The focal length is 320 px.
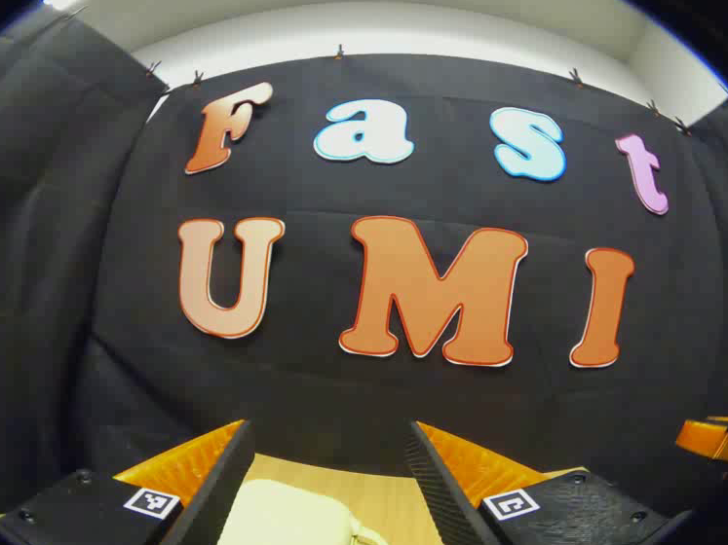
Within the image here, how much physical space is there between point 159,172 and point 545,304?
116.8cm

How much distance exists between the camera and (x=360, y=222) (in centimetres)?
68.7

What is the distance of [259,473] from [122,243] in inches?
35.39

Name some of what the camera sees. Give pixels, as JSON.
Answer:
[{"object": "table", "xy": [392, 509]}, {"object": "case", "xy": [286, 543]}]

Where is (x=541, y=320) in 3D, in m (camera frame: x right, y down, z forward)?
(0.418, 0.119, 0.639)

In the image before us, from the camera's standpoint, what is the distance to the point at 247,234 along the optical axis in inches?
28.49

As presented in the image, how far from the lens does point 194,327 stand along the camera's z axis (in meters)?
0.741

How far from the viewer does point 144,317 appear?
759 mm

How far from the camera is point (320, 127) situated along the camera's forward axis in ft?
2.376

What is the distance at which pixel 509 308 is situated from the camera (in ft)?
2.092

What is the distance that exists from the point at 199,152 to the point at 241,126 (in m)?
0.153

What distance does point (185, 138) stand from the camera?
79.2 cm

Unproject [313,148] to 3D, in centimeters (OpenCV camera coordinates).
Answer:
(-11.9, -35.6, 71.9)

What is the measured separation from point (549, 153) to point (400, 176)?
419 millimetres

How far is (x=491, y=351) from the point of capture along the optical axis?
0.639m
